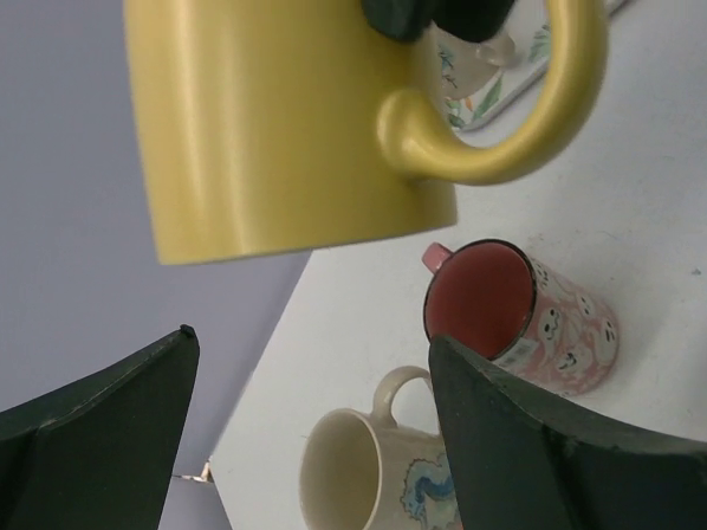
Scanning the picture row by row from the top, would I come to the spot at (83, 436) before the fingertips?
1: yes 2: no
2
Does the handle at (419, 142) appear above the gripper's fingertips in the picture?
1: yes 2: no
1
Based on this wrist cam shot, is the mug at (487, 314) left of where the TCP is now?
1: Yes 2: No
2
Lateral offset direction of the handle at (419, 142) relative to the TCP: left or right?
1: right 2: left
1
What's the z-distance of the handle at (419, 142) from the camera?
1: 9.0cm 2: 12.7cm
1
